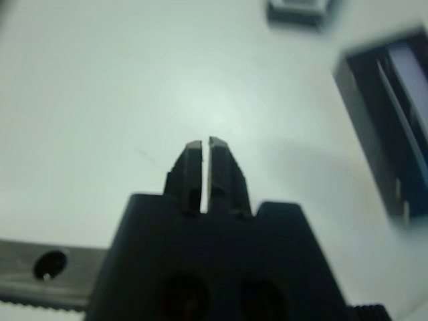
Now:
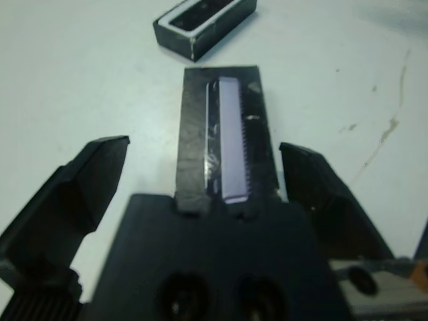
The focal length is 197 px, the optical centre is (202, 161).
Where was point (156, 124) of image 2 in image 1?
[314, 126]
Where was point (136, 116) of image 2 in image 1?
[290, 123]
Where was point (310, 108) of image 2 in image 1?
out of view
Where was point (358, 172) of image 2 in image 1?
out of view
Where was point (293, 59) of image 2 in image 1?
out of view
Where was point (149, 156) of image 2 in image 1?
[324, 159]
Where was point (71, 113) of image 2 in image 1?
[228, 136]
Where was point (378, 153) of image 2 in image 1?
out of view
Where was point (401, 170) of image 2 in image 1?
out of view
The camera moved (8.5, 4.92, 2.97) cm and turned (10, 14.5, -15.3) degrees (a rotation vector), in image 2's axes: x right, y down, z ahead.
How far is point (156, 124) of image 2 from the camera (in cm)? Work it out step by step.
Same point in image 1: (314, 126)
Lens distortion: small
With the camera's turn undone = (314, 126) rotated by (-10, -14.5, 15.3) degrees = (256, 184)
Disparity in x = 256 - 156 = 100 px
Pixels from centre = 256 - 202 = 54 px
Depth = (focal length * move right - pixels from centre * move ahead) / disparity = (197 * 8.5 - 54 * 2.97) / 100 = (1674.5 - 160.38) / 100 = 1514.12 / 100 = 15.1 cm
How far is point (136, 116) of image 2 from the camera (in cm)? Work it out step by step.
Same point in image 1: (290, 123)
Lens distortion: small
With the camera's turn undone = (290, 123) rotated by (-10, -14.5, 15.3) degrees = (237, 175)
Disparity in x = 237 - 136 = 101 px
Pixels from centre = 237 - 202 = 35 px
Depth = (focal length * move right - pixels from centre * move ahead) / disparity = (197 * 8.5 - 35 * 2.97) / 101 = (1674.5 - 103.95) / 101 = 1570.55 / 101 = 15.5 cm
